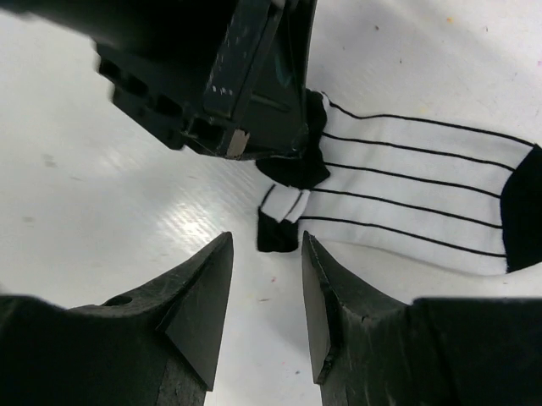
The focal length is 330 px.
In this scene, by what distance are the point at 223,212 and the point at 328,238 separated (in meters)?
0.066

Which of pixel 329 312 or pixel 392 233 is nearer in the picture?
pixel 329 312

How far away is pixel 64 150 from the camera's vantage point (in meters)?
0.220

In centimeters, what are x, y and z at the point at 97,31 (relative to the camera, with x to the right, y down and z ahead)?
(-4.8, -4.5, 8.7)

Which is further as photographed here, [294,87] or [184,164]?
[184,164]

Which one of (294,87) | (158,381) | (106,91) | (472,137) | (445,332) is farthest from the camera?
(106,91)

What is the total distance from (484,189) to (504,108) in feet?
0.164

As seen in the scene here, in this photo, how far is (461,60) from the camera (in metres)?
0.199

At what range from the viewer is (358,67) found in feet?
0.670

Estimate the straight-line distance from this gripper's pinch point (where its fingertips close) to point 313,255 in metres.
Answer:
0.040

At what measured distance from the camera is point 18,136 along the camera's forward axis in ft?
0.732

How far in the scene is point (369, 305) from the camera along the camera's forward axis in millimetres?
73

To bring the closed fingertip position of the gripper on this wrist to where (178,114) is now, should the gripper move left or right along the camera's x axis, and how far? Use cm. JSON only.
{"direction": "left", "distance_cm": 2.6}

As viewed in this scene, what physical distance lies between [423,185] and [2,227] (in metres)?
0.275

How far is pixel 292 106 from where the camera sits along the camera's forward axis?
0.157m

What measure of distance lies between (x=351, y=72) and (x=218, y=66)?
0.447 feet

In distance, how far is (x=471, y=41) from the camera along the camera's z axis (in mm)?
198

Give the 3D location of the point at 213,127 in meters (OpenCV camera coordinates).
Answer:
(-0.019, -0.022, 0.100)

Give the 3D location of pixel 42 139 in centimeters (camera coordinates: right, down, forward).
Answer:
(-15.8, -4.2, 22.2)

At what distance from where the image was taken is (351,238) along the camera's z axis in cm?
20.1

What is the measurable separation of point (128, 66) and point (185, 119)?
3.6 centimetres

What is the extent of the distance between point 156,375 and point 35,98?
0.237 metres

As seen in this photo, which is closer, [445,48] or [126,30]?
[126,30]

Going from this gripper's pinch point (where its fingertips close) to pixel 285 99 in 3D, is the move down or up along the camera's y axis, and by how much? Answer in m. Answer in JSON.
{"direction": "up", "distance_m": 0.065}

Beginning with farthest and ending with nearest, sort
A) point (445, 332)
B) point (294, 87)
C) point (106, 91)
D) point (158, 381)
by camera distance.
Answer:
point (106, 91) → point (294, 87) → point (158, 381) → point (445, 332)

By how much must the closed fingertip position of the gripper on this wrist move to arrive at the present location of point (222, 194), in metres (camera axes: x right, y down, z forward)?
(-0.030, -0.022, 0.060)

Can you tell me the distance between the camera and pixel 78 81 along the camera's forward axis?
8.69 inches
